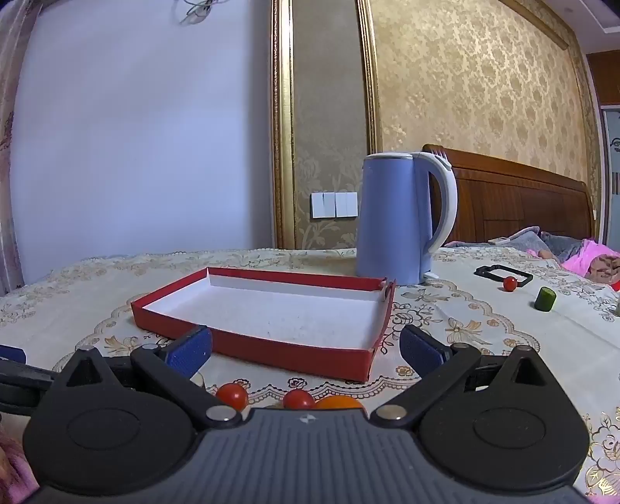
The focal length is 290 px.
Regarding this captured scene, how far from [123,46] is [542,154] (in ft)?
7.699

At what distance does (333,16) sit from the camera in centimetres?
86.8

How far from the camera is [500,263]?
58.0 cm

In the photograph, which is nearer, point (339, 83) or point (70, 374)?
point (70, 374)

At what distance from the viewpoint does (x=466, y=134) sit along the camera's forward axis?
114.9 cm

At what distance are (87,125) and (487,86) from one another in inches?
75.40

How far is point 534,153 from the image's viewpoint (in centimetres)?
129.0

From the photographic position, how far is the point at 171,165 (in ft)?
3.125

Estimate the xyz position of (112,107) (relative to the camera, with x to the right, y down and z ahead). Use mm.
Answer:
(-760, -590, 840)

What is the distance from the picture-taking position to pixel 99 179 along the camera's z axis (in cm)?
88.8

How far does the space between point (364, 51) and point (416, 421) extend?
4.032 ft

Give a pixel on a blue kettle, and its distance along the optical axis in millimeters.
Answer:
(395, 221), 470 millimeters

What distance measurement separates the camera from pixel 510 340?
278 millimetres

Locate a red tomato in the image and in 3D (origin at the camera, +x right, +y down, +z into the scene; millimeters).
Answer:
(510, 284), at (358, 46, 418)

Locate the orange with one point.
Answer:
(339, 403)

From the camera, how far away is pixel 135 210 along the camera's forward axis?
95.0 cm

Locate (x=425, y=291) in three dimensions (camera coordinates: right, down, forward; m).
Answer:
(0.197, 0.055, 0.449)

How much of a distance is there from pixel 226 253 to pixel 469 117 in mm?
1276

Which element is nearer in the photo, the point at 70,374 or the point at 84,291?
the point at 70,374

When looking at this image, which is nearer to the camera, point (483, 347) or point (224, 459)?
point (224, 459)
